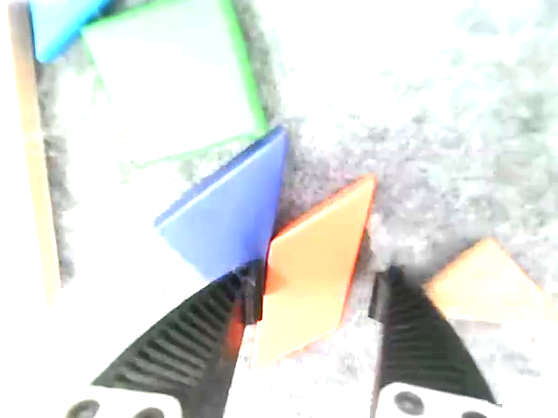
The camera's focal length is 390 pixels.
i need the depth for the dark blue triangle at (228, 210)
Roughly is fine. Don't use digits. One hundred thirteen millimetres.
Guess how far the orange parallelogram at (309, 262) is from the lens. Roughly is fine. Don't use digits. One hundred eighteen millimetres.
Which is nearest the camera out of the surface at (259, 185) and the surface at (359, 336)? The surface at (259, 185).
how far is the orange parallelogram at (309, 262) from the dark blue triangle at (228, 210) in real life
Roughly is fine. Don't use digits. Twenty-nine millimetres.
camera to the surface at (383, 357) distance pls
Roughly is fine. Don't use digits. Eighty-seven millimetres.
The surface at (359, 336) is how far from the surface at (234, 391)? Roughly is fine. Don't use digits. Fifty-three millimetres.
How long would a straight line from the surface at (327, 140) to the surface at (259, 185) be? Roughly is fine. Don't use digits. Twenty-two millimetres.
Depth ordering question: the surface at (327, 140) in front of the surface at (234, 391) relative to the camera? Yes.
